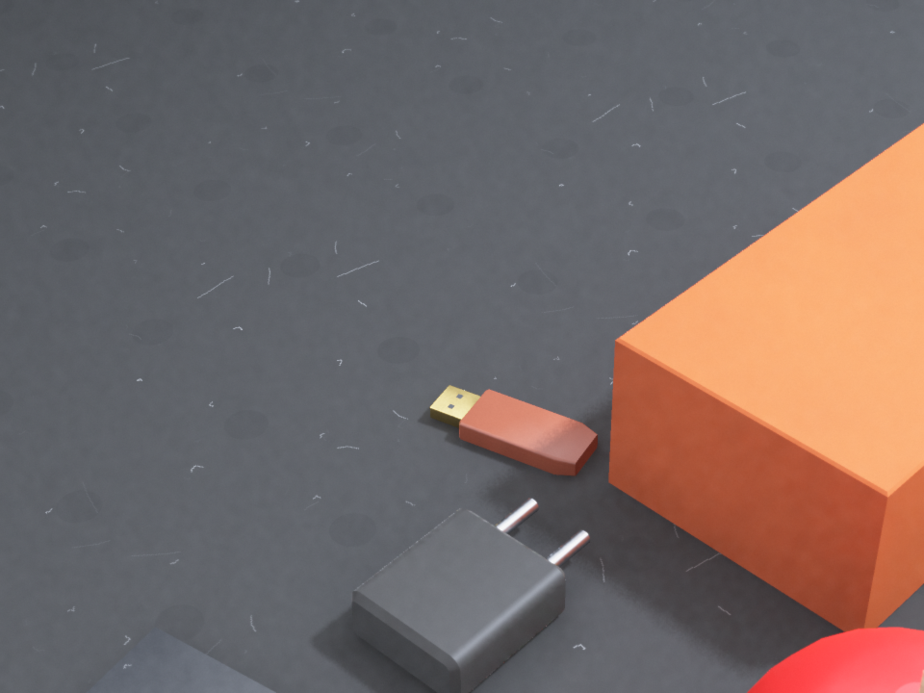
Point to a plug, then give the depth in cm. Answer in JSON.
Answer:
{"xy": [463, 599], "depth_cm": 48.1}

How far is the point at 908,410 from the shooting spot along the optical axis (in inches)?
18.83

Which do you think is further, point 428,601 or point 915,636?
point 428,601

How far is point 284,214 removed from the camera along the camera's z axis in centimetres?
64.8

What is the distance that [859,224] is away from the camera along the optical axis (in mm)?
542

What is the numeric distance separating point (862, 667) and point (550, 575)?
0.387 ft

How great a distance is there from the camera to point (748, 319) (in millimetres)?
509

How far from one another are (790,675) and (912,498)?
3.58 inches

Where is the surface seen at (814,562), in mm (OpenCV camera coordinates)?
(94, 58, 487)

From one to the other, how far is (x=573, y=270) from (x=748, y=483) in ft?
0.484

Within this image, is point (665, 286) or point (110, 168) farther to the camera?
point (110, 168)

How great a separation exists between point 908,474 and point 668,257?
0.181m

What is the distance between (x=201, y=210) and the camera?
25.61 inches

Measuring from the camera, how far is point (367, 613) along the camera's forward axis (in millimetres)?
483

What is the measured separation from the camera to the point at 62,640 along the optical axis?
49.6cm

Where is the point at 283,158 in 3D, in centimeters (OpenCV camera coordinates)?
(-6.6, -7.0, 67.5)

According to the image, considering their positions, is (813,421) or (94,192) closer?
(813,421)

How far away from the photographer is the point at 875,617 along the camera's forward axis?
0.488 m
